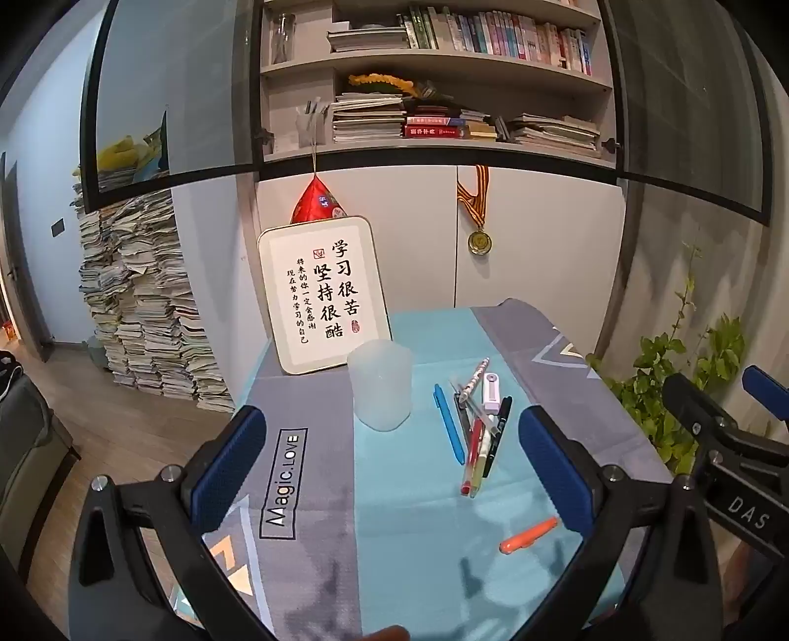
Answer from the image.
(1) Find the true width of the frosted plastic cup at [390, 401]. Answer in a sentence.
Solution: It measures about 7.0 centimetres.
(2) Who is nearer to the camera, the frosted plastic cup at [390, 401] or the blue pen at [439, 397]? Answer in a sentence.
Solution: It's the frosted plastic cup.
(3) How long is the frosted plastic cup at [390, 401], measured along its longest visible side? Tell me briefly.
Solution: Around 11.7 centimetres long.
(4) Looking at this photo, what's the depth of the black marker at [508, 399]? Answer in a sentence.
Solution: I'd estimate 39.8 centimetres.
